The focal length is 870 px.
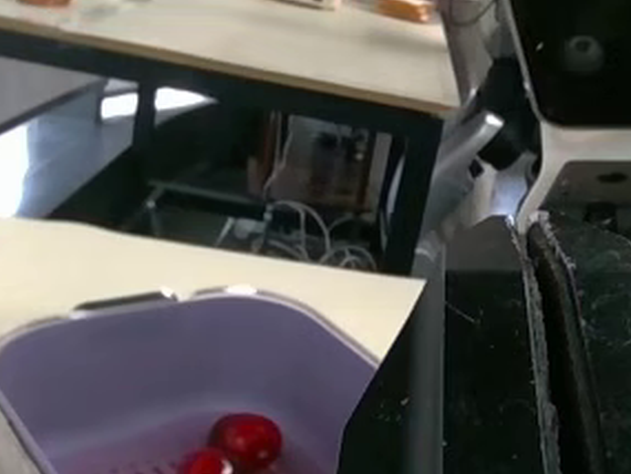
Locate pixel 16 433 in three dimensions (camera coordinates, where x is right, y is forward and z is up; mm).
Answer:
(-95, 304, -63)

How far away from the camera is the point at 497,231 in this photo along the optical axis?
8.5cm

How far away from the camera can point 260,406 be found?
1.419ft

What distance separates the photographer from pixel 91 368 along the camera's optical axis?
0.40 meters

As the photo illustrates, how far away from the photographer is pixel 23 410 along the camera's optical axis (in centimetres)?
37.7

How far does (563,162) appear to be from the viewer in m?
0.17

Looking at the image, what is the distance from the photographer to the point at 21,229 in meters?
0.66

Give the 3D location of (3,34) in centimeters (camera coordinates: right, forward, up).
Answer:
(-42.5, 126.0, 28.0)

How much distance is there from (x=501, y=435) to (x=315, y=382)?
1.175ft

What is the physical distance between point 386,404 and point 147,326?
13.94 inches

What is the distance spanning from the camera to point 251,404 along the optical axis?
434 millimetres

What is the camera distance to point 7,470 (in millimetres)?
318

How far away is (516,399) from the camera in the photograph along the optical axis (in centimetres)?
6.4

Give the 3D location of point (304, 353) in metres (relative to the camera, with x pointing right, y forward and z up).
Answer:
(-0.003, 0.419, -0.055)
